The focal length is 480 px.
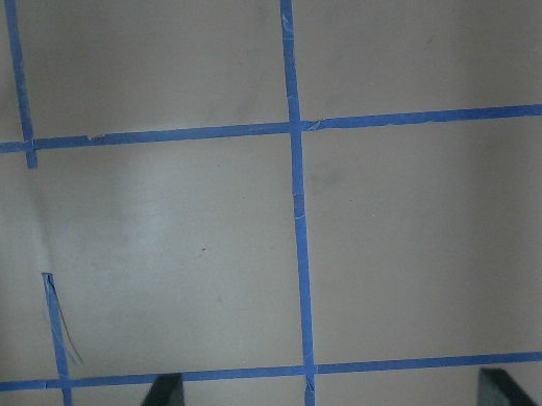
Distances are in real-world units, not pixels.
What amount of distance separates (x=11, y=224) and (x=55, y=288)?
0.074 m

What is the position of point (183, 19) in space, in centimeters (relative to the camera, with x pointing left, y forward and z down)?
(7.7, 43.3, -16.2)

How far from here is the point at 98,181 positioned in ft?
1.515

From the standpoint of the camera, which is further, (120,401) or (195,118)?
(120,401)

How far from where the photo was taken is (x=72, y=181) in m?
0.463

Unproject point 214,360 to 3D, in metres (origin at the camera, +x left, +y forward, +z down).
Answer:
(0.057, 0.488, 0.158)

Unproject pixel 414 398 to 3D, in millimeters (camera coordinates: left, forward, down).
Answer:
(-146, 485, 199)

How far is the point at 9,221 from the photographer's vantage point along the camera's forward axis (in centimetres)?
47.2

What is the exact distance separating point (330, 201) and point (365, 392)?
201 millimetres

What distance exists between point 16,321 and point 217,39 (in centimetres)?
33.8

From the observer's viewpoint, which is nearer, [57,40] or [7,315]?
[57,40]

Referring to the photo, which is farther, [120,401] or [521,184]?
[120,401]

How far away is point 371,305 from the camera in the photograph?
470 mm

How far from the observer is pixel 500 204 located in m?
0.447

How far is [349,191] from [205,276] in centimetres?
16.1

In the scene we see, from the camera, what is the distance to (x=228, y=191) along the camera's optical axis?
0.458 metres

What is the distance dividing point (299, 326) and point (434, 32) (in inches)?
11.86

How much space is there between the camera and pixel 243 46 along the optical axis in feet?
1.427

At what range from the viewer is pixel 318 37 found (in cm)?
43.0

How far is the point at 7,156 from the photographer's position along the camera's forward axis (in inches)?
18.19

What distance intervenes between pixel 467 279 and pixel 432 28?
0.236m
